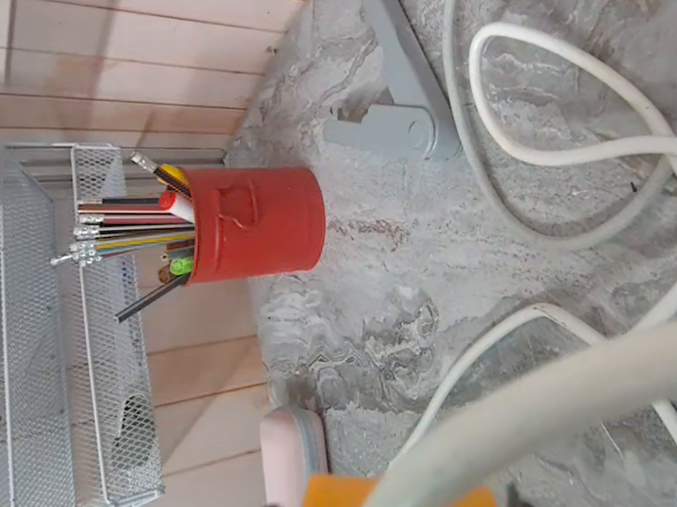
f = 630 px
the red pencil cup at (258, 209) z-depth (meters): 0.526
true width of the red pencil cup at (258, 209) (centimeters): 11.0
